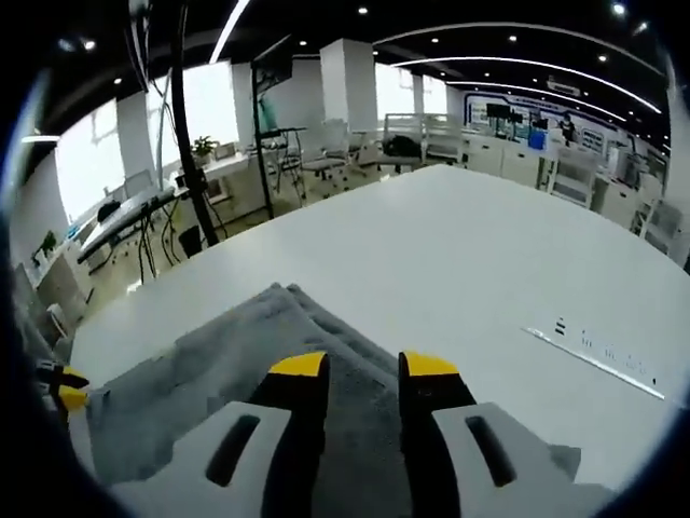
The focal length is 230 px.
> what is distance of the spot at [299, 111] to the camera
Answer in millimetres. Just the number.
3822
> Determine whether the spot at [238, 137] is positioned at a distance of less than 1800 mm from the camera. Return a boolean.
False
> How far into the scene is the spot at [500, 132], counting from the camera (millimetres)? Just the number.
4041
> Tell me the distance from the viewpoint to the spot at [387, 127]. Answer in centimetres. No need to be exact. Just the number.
242
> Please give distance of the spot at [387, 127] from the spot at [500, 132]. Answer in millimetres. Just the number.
3660
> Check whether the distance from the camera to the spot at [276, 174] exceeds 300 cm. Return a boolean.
False
